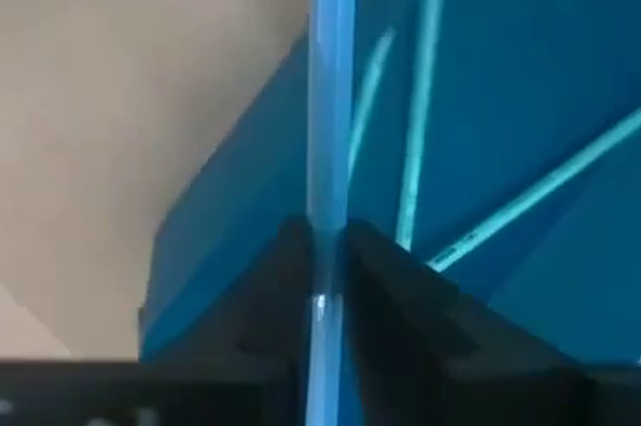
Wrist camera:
fingertip plane to the light blue stick at (640, 117) - 17 centimeters
end effector lateral offset to the light blue stick at (640, 117) - right by 17 centimeters
